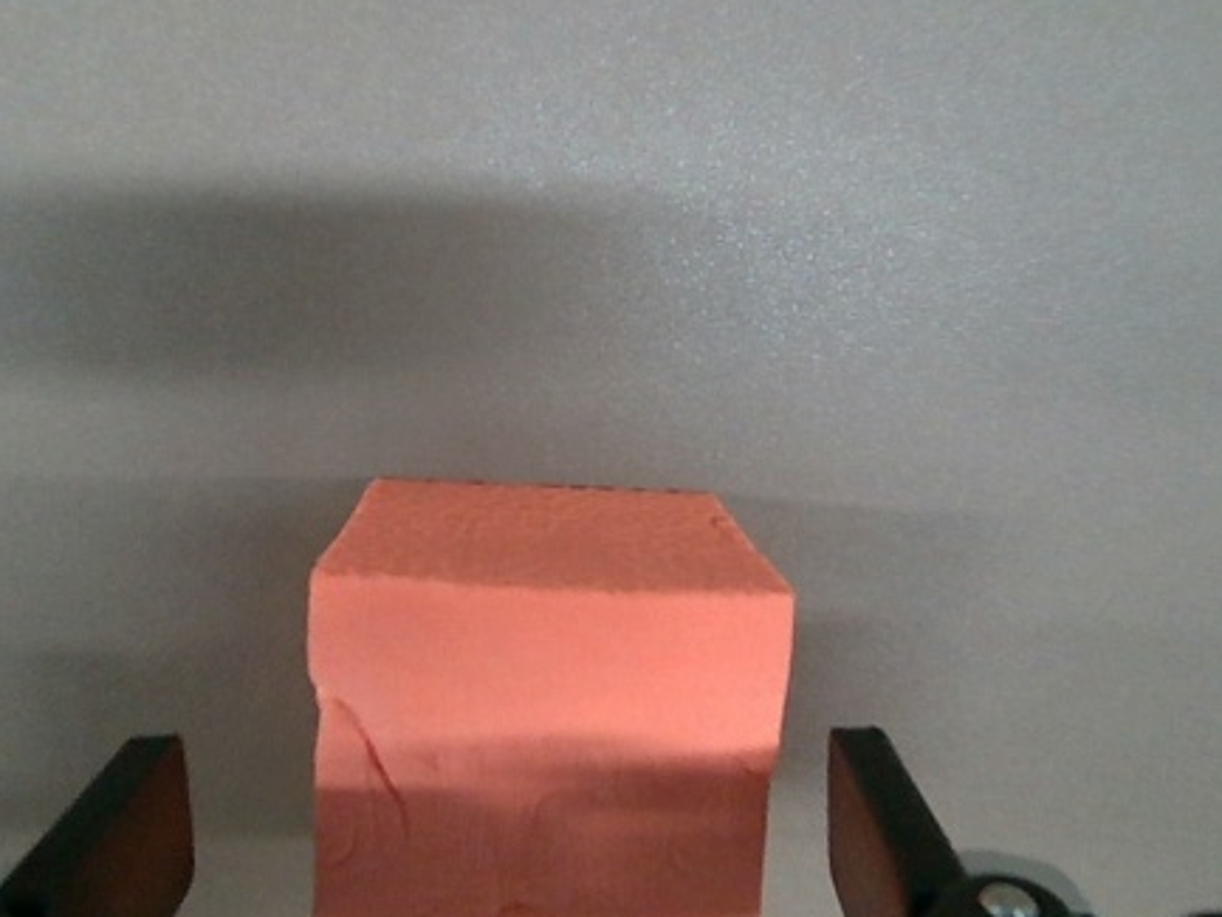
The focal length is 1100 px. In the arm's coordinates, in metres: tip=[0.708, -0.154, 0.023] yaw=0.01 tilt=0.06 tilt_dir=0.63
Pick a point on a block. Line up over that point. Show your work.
Block: pixel (546, 785)
Where the gripper would land: (513, 774)
Offset right in the picture ~ 0.004 m
Offset up in the picture ~ 0.011 m
Picture right, in the arm's axes = (cos(yaw), sin(yaw)) = (cos(0.01), sin(0.01)) = (1.000, 0.010)
Picture up, in the arm's axes = (-sin(yaw), cos(yaw)) = (-0.010, 1.000)
Move = offset right * picture right + offset up * picture up = 0.004 * (1.000, 0.010) + 0.011 * (-0.010, 1.000) = (0.004, 0.011) m
Goal = tip + move = (0.708, -0.154) + (0.004, 0.011) = (0.712, -0.143) m
Length of the move = sqrt(0.004**2 + 0.011**2) = 0.012 m
Lined up before the move (within 0.02 m)? 0.012 < 0.02, so yes
